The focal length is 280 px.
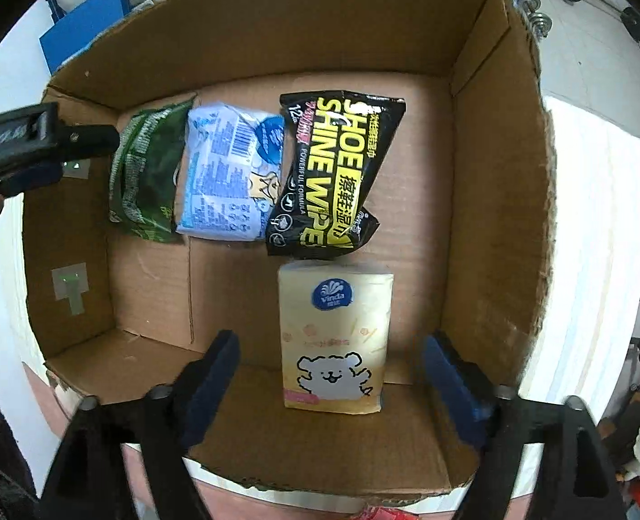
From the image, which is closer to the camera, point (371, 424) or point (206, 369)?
point (206, 369)

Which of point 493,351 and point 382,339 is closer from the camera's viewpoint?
point 493,351

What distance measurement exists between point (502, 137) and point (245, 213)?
0.450 ft

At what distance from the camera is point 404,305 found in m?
0.166

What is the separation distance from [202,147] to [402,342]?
0.173 meters

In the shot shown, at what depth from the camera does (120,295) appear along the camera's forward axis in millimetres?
207

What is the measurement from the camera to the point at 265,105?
0.527ft

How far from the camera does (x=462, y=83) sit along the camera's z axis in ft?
0.397

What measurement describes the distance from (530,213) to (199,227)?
0.166 m

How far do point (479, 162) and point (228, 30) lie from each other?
151mm

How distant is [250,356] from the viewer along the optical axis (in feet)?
0.626

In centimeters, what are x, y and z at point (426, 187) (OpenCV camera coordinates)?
(6.2, -4.3, 15.3)

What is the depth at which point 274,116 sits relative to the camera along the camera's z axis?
159 mm

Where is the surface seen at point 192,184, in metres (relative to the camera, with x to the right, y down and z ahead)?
(-0.075, -0.044, 0.148)

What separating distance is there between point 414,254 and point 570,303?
0.454ft

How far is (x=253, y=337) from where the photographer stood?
0.188 metres

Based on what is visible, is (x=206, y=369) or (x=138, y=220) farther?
(x=138, y=220)

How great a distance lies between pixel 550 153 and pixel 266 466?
17.6cm

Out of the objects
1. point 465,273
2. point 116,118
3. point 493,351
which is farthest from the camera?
point 116,118

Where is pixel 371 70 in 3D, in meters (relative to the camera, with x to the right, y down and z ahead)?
(0.030, -0.120, 0.146)

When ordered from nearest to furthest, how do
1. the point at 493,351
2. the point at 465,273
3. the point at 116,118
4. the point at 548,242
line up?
the point at 548,242 → the point at 493,351 → the point at 465,273 → the point at 116,118

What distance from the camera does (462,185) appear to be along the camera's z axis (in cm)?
13.9

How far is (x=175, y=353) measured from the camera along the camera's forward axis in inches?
7.77
